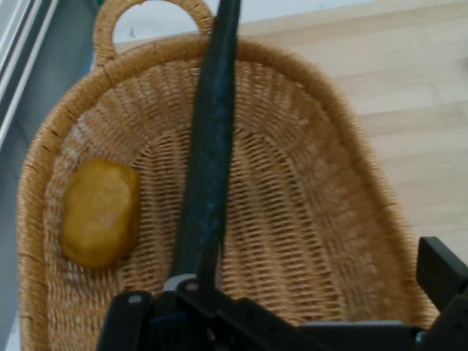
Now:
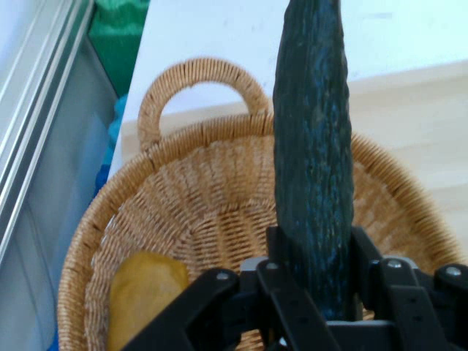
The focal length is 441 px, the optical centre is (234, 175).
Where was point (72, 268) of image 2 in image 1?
[30, 166]
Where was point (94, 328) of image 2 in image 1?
[53, 221]
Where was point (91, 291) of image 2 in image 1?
[50, 189]
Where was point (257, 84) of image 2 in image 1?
[205, 4]
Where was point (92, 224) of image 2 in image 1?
[51, 130]
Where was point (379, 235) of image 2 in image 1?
[316, 151]
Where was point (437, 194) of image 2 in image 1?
[380, 118]
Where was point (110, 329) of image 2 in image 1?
[64, 220]
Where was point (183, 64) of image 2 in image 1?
out of view
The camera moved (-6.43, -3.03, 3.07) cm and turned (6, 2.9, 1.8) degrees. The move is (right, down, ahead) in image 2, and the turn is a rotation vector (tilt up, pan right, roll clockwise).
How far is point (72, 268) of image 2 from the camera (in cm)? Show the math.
Match in image 1: (30, 166)
Lens distortion: small
With the camera's turn undone = (30, 166) rotated by (-6, -2.9, -1.8) degrees = (2, 220)
Parallax in x = 2 - 72 = -70 px
Pixels from centre = 2 - 234 = -232 px
Depth = (focal length * move right - pixels from centre * move ahead) / parallax = (441 * (-6.43) - (-232) * 3.07) / (-70) = (-2835.63 - (-712.24)) / (-70) = -2123.39 / (-70) = 30.3 cm
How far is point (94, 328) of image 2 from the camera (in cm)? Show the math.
Match in image 1: (53, 221)
Lens distortion: small
With the camera's turn undone = (53, 221) rotated by (-6, -2.9, -1.8) degrees = (25, 276)
Parallax in x = 25 - 94 = -69 px
Pixels from centre = 25 - 234 = -209 px
Depth = (focal length * move right - pixels from centre * move ahead) / parallax = (441 * (-6.43) - (-209) * 3.07) / (-69) = (-2835.63 - (-641.63)) / (-69) = -2194 / (-69) = 31.8 cm
